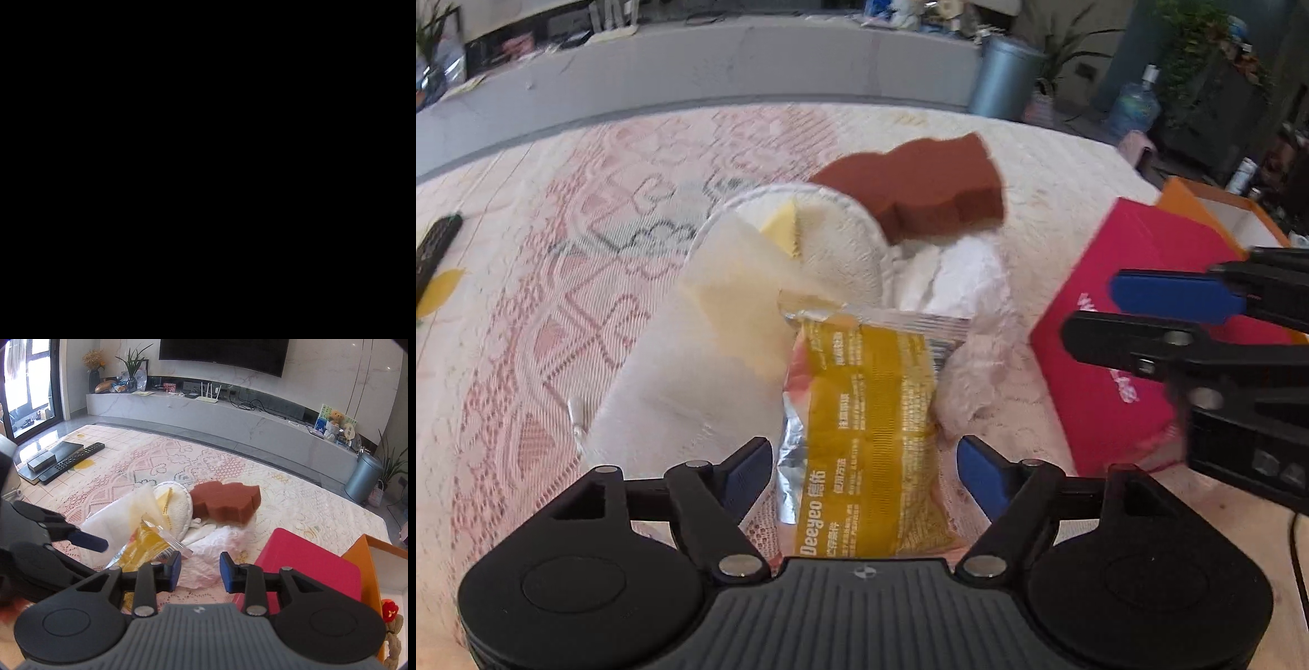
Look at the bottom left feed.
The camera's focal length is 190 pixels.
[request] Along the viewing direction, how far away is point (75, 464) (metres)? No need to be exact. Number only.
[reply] 0.42
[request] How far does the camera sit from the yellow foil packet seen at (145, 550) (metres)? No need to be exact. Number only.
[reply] 0.21
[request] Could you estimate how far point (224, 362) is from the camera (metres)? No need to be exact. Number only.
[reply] 1.30
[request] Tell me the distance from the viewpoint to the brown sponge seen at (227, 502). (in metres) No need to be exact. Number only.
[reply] 0.26
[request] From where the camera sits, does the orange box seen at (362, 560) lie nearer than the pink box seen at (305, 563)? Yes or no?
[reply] no
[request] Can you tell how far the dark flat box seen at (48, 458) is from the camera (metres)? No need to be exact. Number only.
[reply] 0.39
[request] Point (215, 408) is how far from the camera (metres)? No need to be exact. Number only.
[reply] 1.49
